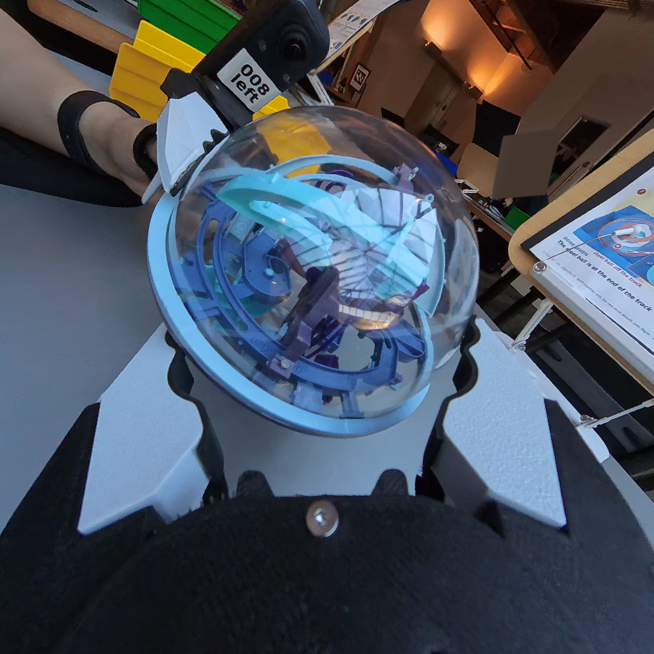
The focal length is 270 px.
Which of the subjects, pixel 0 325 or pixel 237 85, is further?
pixel 237 85

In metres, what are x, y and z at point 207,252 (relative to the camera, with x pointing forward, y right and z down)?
(0.102, -0.044, -0.027)

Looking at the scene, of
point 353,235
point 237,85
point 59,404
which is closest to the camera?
point 353,235

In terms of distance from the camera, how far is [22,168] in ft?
0.769

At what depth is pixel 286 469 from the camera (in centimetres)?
18.4

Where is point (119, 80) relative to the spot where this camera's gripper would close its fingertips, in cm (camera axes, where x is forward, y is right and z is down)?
(17.5, -24.6, -28.2)

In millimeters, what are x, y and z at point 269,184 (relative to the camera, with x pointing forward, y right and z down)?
(101, -21, -52)

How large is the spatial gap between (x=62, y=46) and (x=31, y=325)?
670 mm

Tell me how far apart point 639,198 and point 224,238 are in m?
0.454

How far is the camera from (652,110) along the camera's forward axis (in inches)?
121.38

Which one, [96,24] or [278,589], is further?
[96,24]

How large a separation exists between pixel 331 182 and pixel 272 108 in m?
0.595

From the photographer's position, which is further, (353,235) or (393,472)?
(353,235)

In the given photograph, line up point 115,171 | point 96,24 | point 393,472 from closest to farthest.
point 393,472, point 115,171, point 96,24

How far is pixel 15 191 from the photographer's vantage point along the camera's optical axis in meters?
0.233

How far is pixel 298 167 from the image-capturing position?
105mm

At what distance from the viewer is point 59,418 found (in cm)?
14.8

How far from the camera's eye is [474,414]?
0.244 ft

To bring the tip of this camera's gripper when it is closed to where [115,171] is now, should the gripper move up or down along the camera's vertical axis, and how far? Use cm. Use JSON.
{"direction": "up", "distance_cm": 11.9}

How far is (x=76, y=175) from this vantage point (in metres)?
0.251

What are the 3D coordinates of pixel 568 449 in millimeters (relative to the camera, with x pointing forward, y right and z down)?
(65, 58, 29)

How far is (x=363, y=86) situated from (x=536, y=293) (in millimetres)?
4542

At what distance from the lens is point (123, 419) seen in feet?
0.242

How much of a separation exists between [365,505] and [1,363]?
0.703 feet

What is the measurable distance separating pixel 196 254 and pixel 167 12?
74.7 centimetres

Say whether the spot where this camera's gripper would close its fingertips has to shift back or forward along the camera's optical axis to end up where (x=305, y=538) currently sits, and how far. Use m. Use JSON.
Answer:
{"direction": "back", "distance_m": 0.105}

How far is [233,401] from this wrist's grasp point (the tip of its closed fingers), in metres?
0.104
